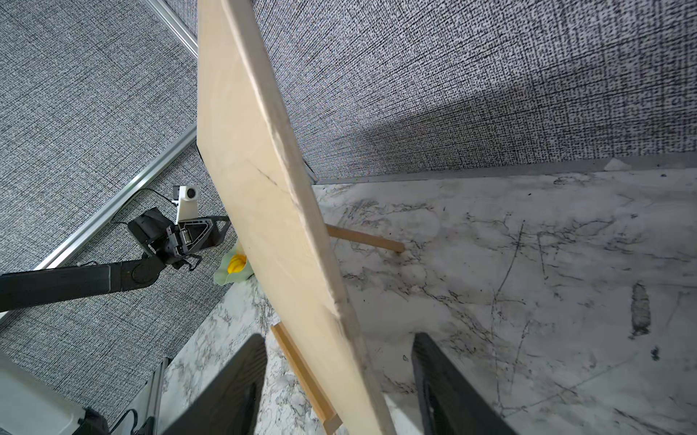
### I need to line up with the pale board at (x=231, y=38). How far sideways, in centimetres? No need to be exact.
Something like 4 centimetres left.

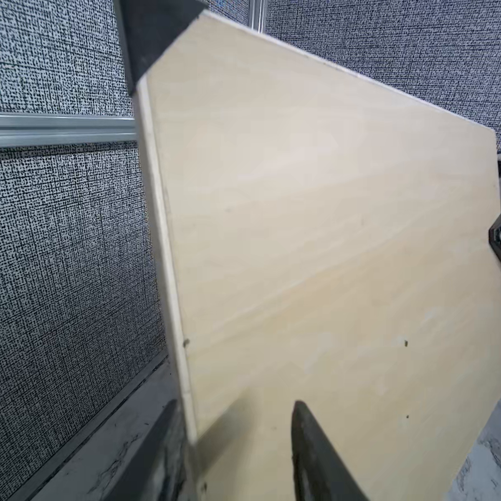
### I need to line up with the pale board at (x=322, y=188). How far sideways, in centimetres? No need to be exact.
Something like 4 centimetres right.

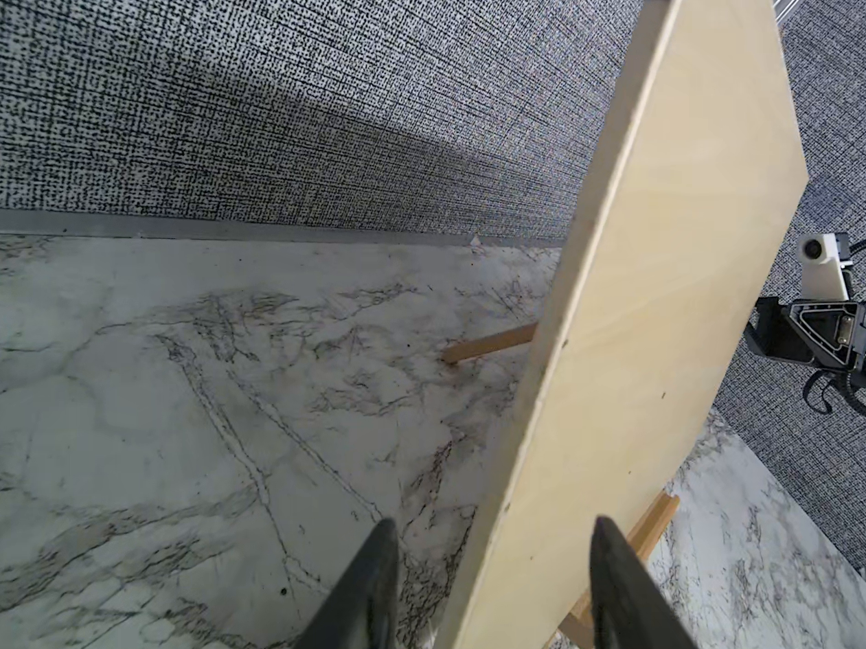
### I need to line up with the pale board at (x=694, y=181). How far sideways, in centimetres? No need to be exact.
Something like 7 centimetres right.

